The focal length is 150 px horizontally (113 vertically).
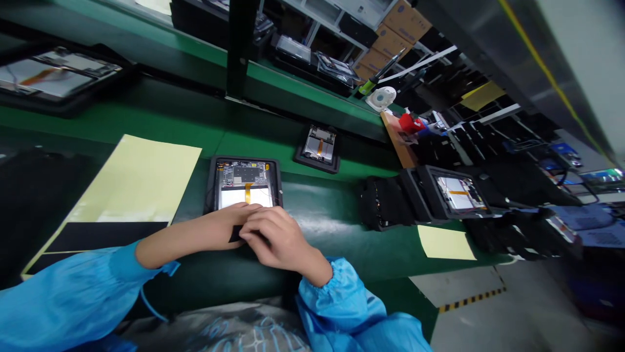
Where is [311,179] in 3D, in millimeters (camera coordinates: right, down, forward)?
(17, 25, 460)

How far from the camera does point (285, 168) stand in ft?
1.451

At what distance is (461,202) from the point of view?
0.361 metres

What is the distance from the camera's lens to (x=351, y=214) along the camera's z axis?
463 millimetres

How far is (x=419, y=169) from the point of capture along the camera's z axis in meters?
0.372

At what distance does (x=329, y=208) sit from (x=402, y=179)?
8.38 inches

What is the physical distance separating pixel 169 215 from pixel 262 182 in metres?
0.187

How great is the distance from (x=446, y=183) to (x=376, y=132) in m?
0.607

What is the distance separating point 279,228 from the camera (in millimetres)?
203

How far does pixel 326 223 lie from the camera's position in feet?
1.350

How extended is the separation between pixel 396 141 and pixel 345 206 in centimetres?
60.3

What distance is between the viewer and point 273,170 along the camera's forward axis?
0.400m

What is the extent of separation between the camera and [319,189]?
45.0cm

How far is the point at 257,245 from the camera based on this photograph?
0.203 m

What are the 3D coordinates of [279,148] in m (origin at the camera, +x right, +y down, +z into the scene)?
(-0.079, -0.098, 0.464)

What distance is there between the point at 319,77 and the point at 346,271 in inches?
38.38

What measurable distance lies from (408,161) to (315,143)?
1.623ft

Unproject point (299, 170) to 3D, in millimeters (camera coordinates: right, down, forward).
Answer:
(-18, -8, 458)
